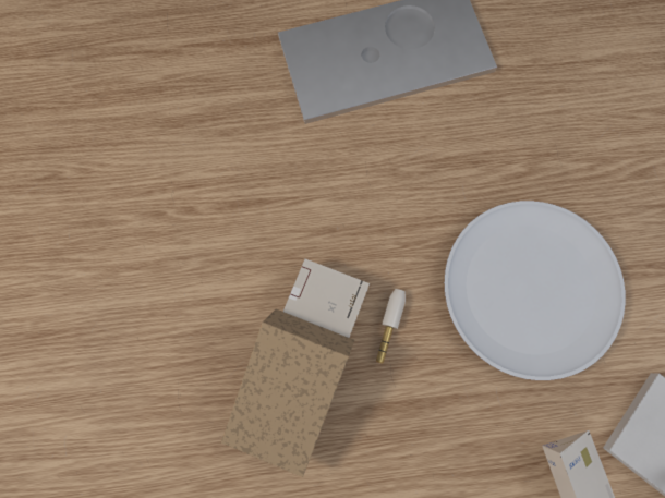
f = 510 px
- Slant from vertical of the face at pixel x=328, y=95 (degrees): 90
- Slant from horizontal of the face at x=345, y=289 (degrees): 0
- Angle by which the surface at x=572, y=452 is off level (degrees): 42
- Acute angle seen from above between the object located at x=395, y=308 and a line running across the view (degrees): 72
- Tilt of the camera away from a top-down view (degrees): 12
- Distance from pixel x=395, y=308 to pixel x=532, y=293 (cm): 12
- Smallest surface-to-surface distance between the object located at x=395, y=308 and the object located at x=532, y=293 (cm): 3
